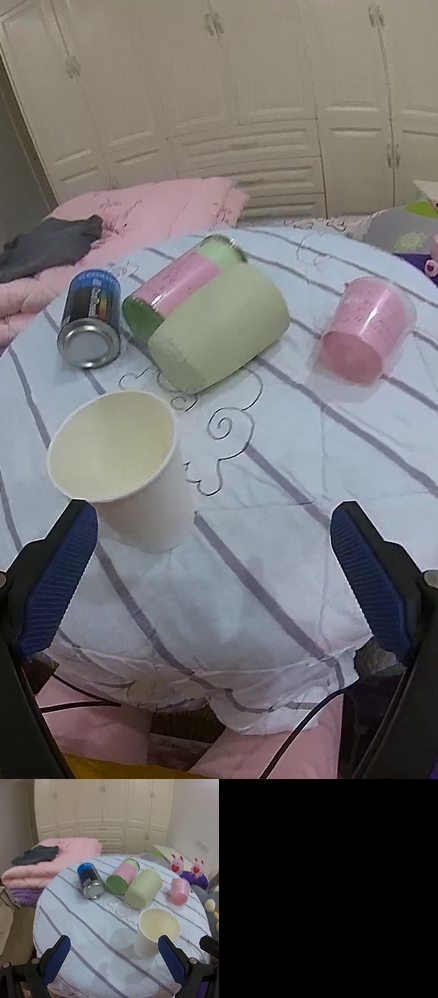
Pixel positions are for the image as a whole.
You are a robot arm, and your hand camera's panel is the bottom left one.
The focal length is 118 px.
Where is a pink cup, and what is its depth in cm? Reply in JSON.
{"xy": [179, 890], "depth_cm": 29.8}
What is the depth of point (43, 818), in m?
1.36
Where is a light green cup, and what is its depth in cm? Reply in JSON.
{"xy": [143, 888], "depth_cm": 27.9}
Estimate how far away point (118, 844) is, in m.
1.90
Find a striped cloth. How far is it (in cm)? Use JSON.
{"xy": [87, 931], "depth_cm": 25.2}
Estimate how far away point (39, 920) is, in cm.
26.4
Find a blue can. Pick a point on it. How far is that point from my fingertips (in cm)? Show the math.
Where the fingertips would meet: pixel (113, 934), depth: about 13.1 cm
Blue can: pixel (90, 880), depth: about 29.4 cm
Forward = object depth - fingertip depth = 29.4 - 13.1 = 16.3 cm
Right of the fingertips: about -5.9 cm
Down from the fingertips: about -9.4 cm
Distance = sqrt(forward^2 + right^2 + down^2) = sqrt(16.3^2 + (-5.9)^2 + (-9.4)^2) = 19.7 cm
